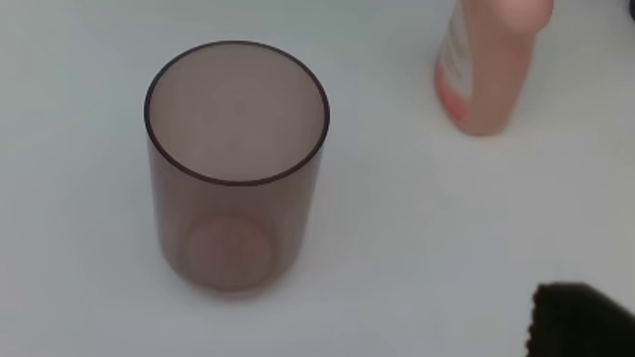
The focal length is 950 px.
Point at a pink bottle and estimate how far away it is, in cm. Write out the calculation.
Pixel: (505, 0)
Opposite edges: (458, 1), (539, 29)
Size in the image = √((539 − 458)² + (29 − 1)²) = 86 px
True size ≈ 4.0 cm
Distance from the camera = focal length × true size / size in the image = 950 × 4.0 / 86 = 44.2 cm
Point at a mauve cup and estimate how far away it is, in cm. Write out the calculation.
Pixel: (236, 113)
Opposite edges: (197, 284), (253, 43)
Size in the image = √((253 − 197)² + (284 − 43)²) = 247 px
True size ≈ 10.5 cm
Distance from the camera = focal length × true size / size in the image = 950 × 10.5 / 247 = 40.4 cm
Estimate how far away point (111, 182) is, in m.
0.449
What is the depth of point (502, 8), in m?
0.415
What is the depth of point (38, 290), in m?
0.412
